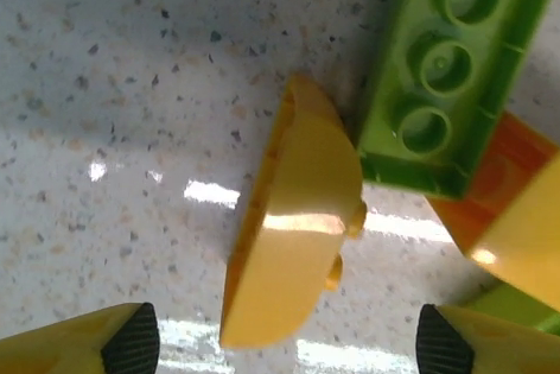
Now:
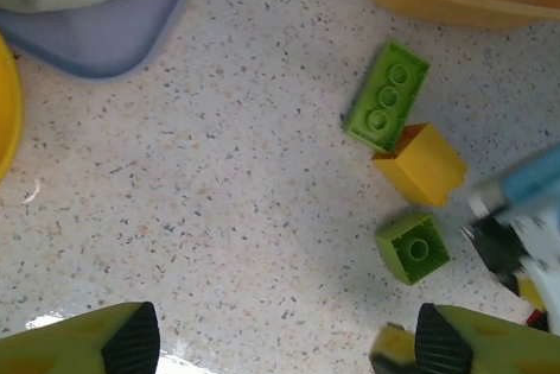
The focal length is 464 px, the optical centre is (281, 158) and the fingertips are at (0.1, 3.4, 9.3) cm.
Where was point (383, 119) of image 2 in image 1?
[437, 123]
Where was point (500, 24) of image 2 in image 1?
out of view
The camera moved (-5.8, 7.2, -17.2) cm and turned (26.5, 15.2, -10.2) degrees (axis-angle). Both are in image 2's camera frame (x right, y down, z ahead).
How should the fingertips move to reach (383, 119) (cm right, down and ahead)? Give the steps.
Same point in image 1: (437, 123)
Lens distortion: small
With the camera's turn undone = (437, 123) rotated by (-26.5, -15.2, 10.2) degrees = (298, 362)
Shift in y = 362 - 119 = 243 px
Pixels from centre = 362 - 158 = 204 px
Depth = (focal length * move down - pixels from centre * move ahead) / shift = (464 * 7.2 - 204 * (-17.2)) / 243 = (3340.8 - (-3508.8)) / 243 = 6849.6 / 243 = 28.2 cm
Right of the camera = (x - centre x) * depth / focal length = (383 - 281) * 28.2 / 464 = 6.2 cm
Down from the camera = (y - centre y) * depth / focal length = (119 - 158) * 28.2 / 464 = -2.4 cm
From the fingertips = (right, down, depth) - fingertips = (6.2, -2.4, 28.2) - (0.1, 3.4, 9.3) = (6.1, -5.8, 18.9) cm
Between the fingers? no
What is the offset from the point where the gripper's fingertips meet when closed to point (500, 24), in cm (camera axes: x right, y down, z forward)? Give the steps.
Same point in image 1: out of view, so can't triangulate
Depth ~ 28.3 cm
Right of the camera ~ 13.5 cm
Down from the camera ~ -8.3 cm
From the fingertips = (right, down, depth) - fingertips = (13.5, -8.3, 28.3) - (0.1, 3.4, 9.3) = (13.4, -11.7, 19.0) cm
Between the fingers? no
